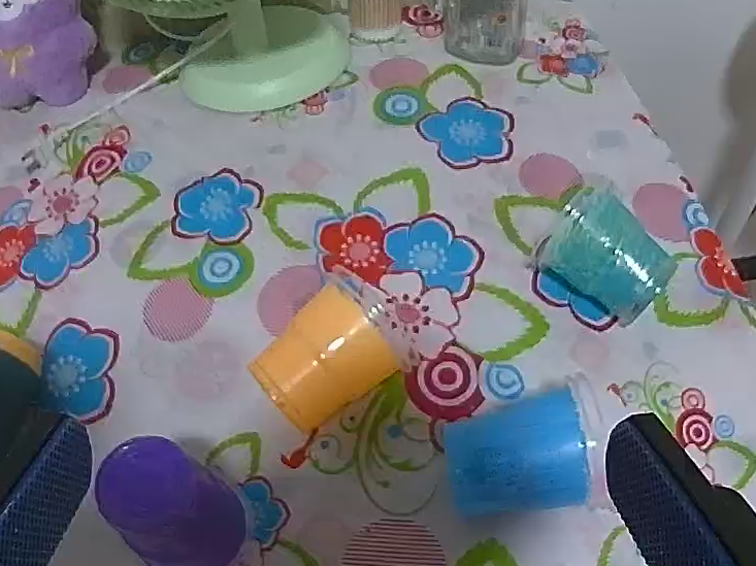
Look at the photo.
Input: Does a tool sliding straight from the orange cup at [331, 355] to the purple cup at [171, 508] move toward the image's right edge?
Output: No
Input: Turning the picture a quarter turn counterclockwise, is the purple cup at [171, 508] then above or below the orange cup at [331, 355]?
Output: Below
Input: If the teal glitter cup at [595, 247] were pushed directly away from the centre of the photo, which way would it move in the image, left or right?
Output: Right
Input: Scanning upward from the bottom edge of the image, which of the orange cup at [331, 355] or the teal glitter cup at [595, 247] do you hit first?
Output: The orange cup
